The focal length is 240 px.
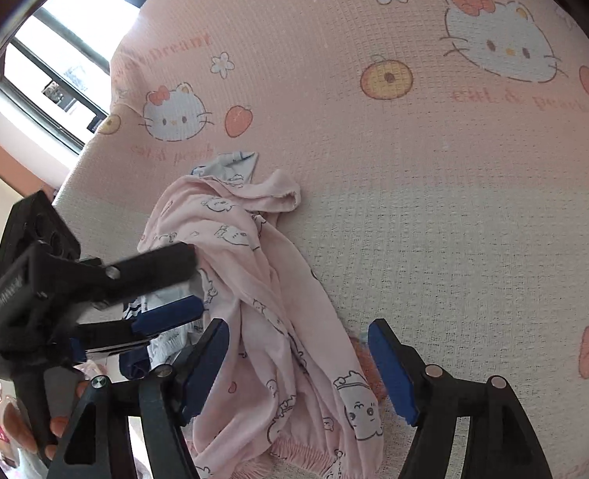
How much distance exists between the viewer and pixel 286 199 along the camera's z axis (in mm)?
268

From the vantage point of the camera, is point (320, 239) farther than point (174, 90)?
No

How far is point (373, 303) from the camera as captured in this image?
0.185 meters

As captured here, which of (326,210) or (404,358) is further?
(326,210)

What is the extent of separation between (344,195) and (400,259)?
0.299 feet

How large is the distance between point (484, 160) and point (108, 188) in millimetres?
539

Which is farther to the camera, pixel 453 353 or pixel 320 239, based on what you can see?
pixel 320 239

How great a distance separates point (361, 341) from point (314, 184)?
175mm

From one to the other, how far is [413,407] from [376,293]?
0.134 meters

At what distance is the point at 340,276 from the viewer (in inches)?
8.34

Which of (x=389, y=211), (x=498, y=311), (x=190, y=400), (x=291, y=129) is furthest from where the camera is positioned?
(x=291, y=129)

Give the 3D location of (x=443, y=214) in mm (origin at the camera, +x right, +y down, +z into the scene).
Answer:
(128, -24, 184)

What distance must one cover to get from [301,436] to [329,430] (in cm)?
2.7

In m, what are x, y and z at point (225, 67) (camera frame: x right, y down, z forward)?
(-0.110, -0.274, 0.309)

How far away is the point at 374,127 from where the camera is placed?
23.4 cm

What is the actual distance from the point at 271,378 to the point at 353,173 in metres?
0.206

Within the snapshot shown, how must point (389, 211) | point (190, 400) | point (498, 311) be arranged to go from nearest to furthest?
point (190, 400), point (498, 311), point (389, 211)

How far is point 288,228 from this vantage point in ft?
0.878

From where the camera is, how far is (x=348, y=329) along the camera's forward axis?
185 mm

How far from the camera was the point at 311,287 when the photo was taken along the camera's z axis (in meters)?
0.202

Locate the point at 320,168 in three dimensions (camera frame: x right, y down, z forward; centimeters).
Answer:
(2.9, -8.2, 27.3)

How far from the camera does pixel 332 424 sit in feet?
0.434

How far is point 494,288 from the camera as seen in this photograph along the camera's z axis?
0.447 feet
